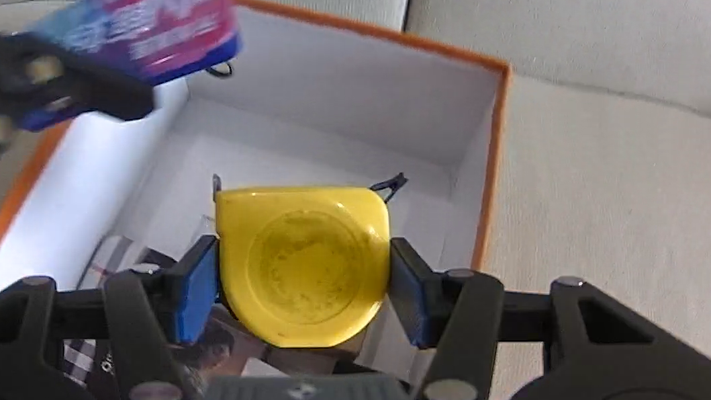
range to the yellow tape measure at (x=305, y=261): 12.2 centimetres.
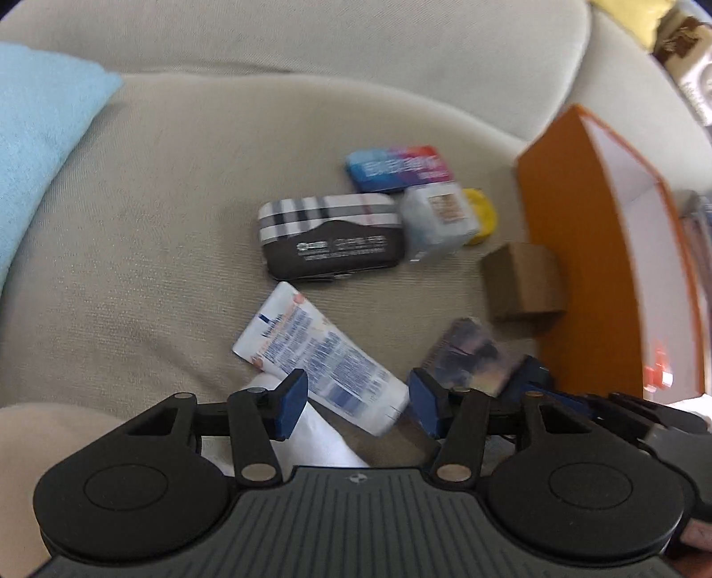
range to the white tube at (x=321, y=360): 20.7 centimetres.
